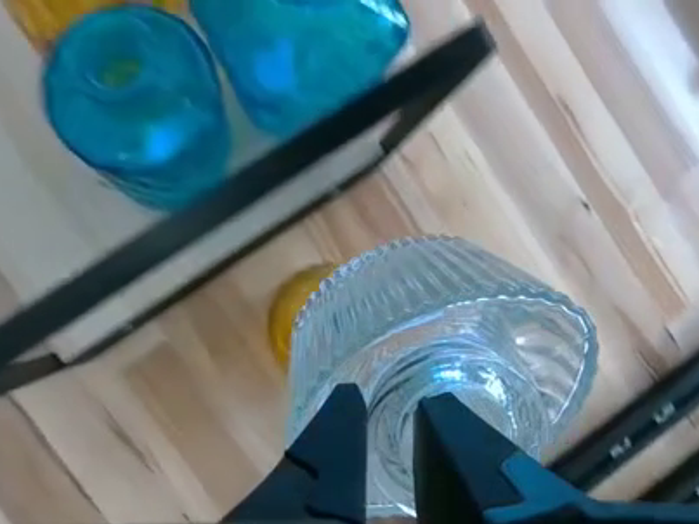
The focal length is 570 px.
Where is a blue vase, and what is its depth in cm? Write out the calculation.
Pixel: (132, 89)
Edges: (78, 153), (209, 56)
Size in the image = √((209 - 78)² + (153 - 56)²) = 163 px
Real size ≈ 5.9 cm
Depth = focal length · real size / size in the image = 570 · 5.9 / 163 = 20.6 cm
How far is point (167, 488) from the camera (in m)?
0.333
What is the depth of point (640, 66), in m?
0.365
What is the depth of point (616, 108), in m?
0.363
